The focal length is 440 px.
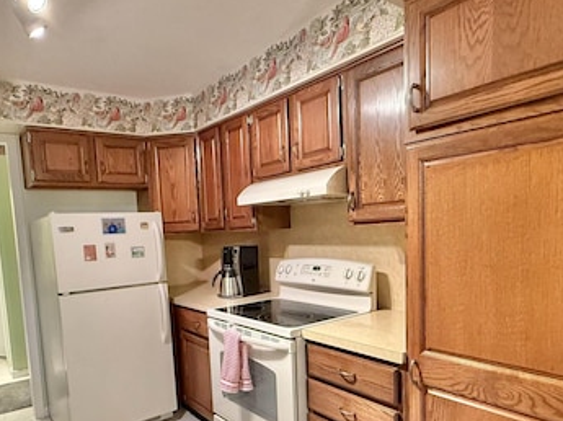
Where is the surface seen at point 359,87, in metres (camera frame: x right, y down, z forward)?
(0.34, -0.53, 2.12)

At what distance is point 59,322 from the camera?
2535 millimetres

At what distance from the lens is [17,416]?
301 centimetres

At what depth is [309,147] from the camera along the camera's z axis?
2.37 meters

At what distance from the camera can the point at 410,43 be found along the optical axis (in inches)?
61.6

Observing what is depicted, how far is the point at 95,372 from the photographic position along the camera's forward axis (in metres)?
2.57

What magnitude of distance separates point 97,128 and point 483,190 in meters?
2.59

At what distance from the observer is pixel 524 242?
1.28 meters

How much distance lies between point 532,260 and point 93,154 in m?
2.75

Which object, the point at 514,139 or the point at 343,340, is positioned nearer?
the point at 514,139

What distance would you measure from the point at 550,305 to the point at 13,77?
300cm

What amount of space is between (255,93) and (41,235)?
5.31 feet

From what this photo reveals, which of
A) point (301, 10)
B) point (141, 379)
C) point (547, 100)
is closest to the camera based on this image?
point (547, 100)

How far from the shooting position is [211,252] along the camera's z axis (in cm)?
361

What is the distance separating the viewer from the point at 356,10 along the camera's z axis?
2.11 metres

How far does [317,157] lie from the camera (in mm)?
2323

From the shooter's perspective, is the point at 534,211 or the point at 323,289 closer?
the point at 534,211

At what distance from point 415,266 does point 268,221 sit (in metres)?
1.40

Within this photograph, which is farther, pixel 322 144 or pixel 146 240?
pixel 146 240

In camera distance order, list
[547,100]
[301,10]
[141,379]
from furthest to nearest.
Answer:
[141,379] > [301,10] > [547,100]

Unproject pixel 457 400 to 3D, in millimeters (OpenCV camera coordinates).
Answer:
(572, 627, 1393)

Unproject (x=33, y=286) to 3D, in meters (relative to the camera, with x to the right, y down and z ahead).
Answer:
(-1.82, 0.56, 3.01)

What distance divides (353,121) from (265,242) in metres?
1.31
